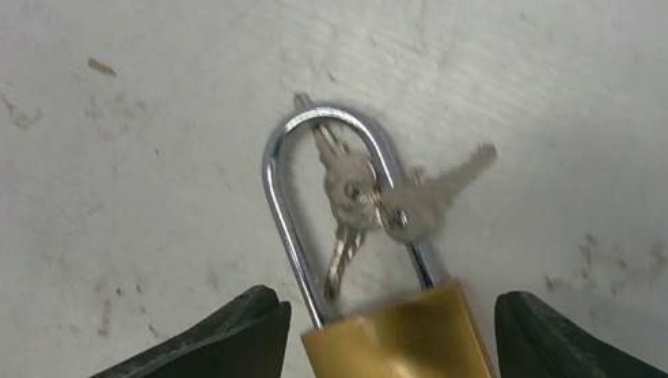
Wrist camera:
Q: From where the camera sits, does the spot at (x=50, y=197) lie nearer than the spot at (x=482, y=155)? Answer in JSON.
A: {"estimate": false}
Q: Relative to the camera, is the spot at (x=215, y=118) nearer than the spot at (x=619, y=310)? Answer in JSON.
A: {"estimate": false}
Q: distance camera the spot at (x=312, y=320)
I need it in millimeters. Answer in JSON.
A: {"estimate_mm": 208}
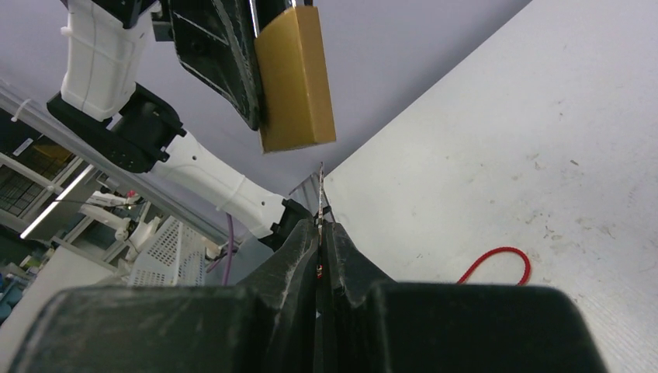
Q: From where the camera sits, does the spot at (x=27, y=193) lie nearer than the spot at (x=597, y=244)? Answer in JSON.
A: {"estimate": false}
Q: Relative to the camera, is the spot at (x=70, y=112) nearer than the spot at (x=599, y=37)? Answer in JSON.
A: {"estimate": true}
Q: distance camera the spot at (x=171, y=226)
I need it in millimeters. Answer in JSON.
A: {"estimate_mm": 1005}
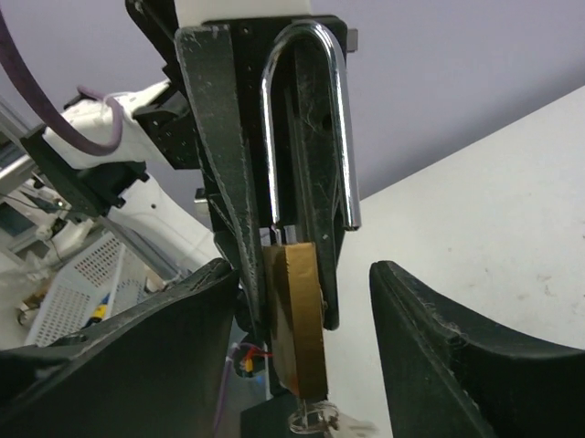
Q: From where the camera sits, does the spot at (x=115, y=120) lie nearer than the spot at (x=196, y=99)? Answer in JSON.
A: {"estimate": false}
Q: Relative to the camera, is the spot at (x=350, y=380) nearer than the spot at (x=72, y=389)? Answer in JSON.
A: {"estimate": false}
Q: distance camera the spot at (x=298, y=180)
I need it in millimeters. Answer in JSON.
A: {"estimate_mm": 157}
